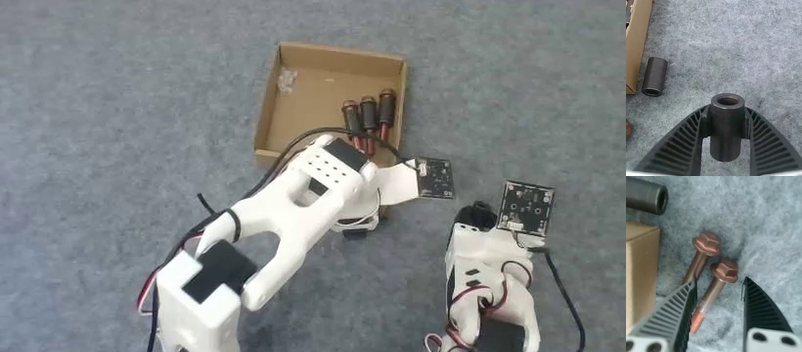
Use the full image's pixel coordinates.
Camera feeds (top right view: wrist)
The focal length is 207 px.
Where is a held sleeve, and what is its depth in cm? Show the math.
Position in the image: (726, 128)
Edge pixels: (725, 93), (725, 161)
Size in pixels = 161 - 93 = 68 px
Physical size: about 4.2 cm
Distance from the camera = focal length * physical size / size in pixels = 207 * 4.2 / 68 = 12.8 cm
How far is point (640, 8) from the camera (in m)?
0.243
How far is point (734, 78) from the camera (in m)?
0.231
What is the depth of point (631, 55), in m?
0.211
